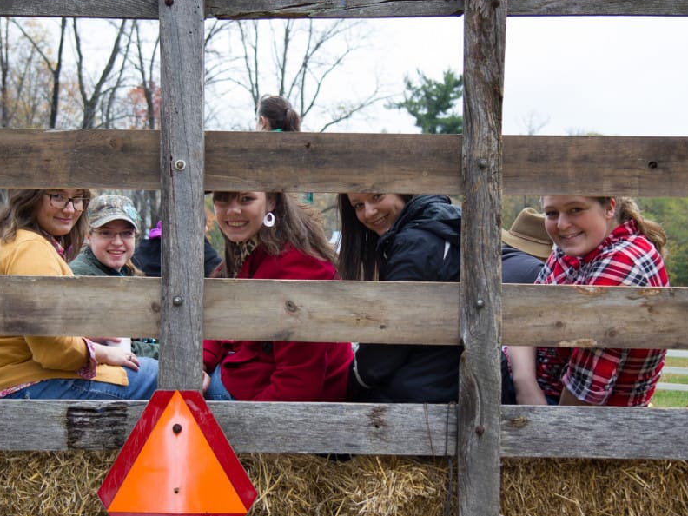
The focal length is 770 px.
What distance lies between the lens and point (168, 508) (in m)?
2.63

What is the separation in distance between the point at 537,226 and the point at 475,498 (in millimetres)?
2868

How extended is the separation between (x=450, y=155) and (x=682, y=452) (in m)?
1.32

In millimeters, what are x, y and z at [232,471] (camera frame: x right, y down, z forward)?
(-386, 738, 2661)

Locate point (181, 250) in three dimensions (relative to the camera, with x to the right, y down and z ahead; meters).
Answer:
(-0.57, -0.03, 2.71)

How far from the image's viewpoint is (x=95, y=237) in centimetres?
471

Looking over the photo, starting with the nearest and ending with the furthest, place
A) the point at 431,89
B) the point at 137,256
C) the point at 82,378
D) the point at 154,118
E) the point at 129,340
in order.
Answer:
the point at 82,378, the point at 129,340, the point at 137,256, the point at 154,118, the point at 431,89

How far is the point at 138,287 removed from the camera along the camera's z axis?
2729 millimetres

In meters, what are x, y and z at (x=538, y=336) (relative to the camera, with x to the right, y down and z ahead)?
(0.69, 0.28, 2.75)

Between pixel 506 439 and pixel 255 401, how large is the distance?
0.90 meters

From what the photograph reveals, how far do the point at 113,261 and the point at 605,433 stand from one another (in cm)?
312

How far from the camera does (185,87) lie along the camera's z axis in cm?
271

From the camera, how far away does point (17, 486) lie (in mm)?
2774

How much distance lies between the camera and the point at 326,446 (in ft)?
8.91

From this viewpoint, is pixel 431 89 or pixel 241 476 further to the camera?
pixel 431 89

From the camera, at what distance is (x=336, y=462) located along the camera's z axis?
2895mm

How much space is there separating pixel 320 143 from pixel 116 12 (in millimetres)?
881

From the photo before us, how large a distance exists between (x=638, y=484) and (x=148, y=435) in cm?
177

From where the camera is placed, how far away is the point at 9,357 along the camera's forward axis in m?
3.30

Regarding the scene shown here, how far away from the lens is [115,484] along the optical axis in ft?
8.67

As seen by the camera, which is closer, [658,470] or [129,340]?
[658,470]

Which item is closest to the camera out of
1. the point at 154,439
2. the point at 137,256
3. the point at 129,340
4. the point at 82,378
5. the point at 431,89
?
the point at 154,439
